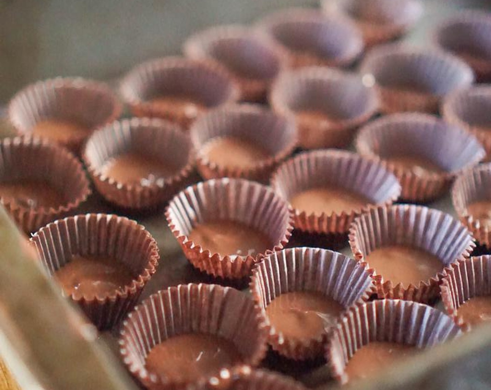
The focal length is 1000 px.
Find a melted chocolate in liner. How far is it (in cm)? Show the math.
Pixel: (192, 356)
Edge pixels: (146, 361), (238, 351)
Apparent span = √((238 - 146)² + (361 - 351)²) = 93 px
Physical span ≈ 2.6 cm
Distance from the camera = focal length × physical span / apparent span = 1000 × 2.6 / 93 = 28.0 cm
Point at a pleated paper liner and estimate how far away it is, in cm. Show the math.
Pixel: (385, 329)
Edge pixels: (326, 344), (449, 317)
Apparent span = √((449 - 326)² + (344 - 317)²) = 126 px
Physical span ≈ 3.6 cm
Distance from the camera = focal length × physical span / apparent span = 1000 × 3.6 / 126 = 28.6 cm
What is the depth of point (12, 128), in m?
0.362
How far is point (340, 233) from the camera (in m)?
0.335
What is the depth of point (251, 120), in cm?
38.2
